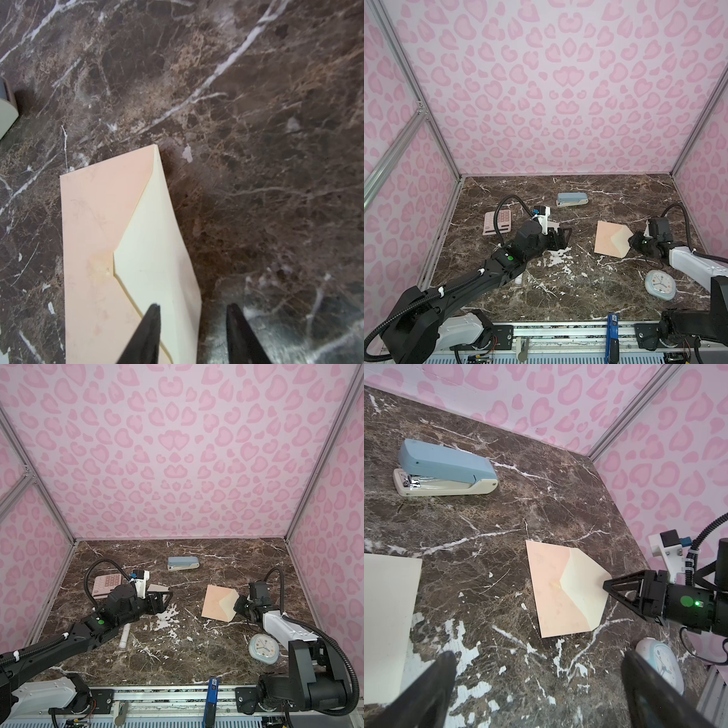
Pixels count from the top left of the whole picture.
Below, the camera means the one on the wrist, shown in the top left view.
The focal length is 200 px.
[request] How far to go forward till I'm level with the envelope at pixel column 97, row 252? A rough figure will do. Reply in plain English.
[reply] Moving straight along its axis, the tool tip reaches the level of the envelope at pixel column 97, row 252 after 68 mm.
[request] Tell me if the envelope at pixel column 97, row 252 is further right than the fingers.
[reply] nope
